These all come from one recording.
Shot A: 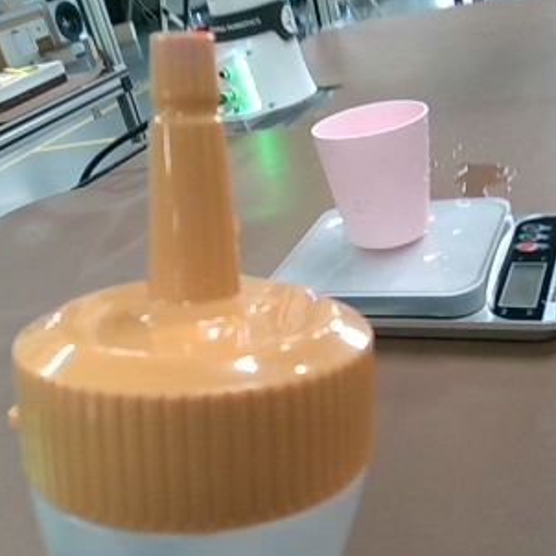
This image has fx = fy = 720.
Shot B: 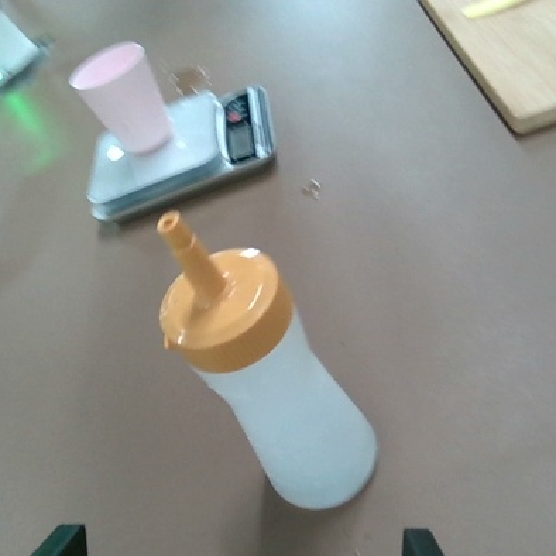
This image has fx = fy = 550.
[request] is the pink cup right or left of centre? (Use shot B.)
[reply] left
